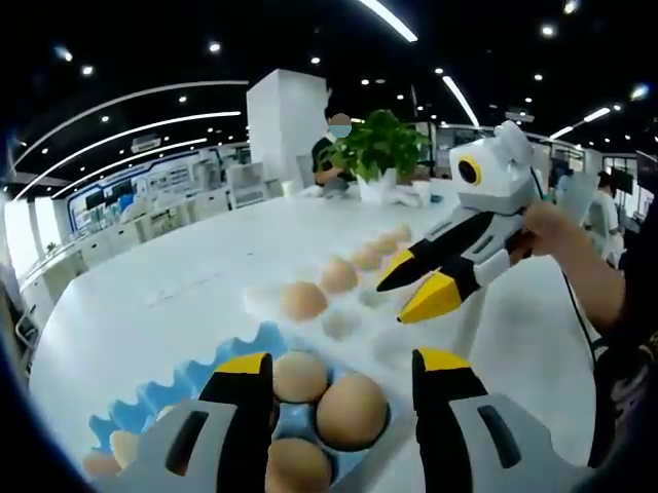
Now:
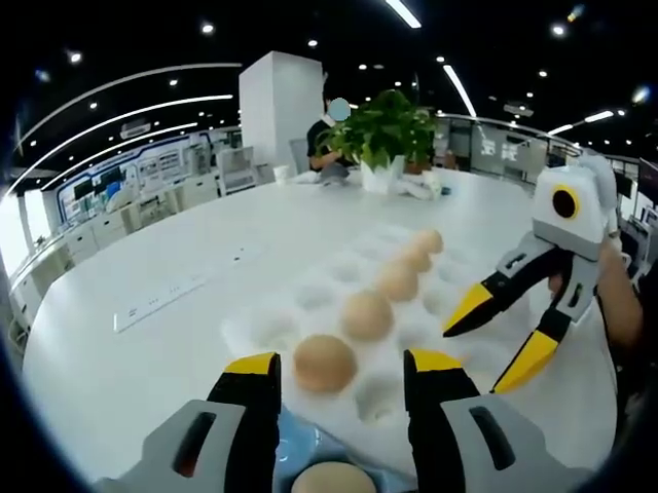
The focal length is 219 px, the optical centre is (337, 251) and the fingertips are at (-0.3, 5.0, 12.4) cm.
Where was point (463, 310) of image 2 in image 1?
[390, 269]
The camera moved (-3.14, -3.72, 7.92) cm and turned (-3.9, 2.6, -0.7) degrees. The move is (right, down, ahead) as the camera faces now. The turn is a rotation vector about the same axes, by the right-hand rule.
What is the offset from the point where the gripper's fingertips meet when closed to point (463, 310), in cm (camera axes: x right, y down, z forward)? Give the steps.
In image 1: (390, 269)
Lens distortion: too large to triangulate
Depth by eye: about 13.7 cm
Right of the camera: about 9.2 cm
Down from the camera: about 4.3 cm
From the fingertips = (right, down, depth) - fingertips = (9.2, 4.3, 13.7) - (-0.3, 5.0, 12.4) = (9.5, -0.7, 1.3) cm
If I closed now, would that point be between the fingertips? no
